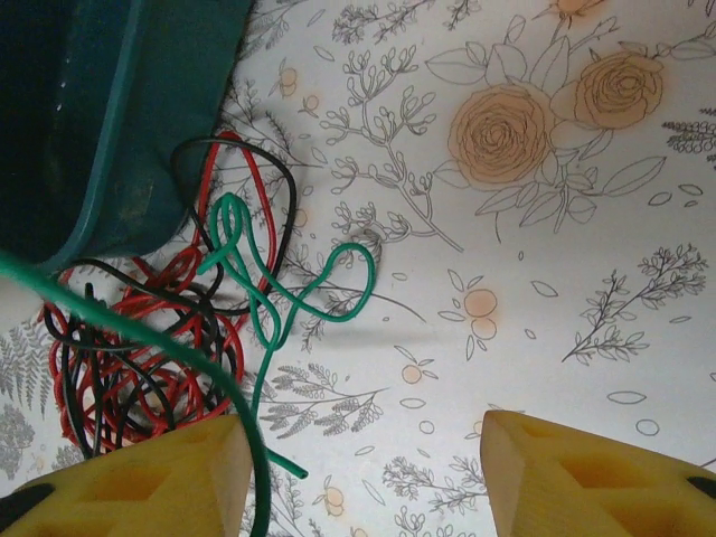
Left or right: which way must the jaws travel to line up with the teal tray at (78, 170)?
=> Left.
How far does the hand have to reach forward to get level with the teal tray, in inches?
=> 8.6 inches.
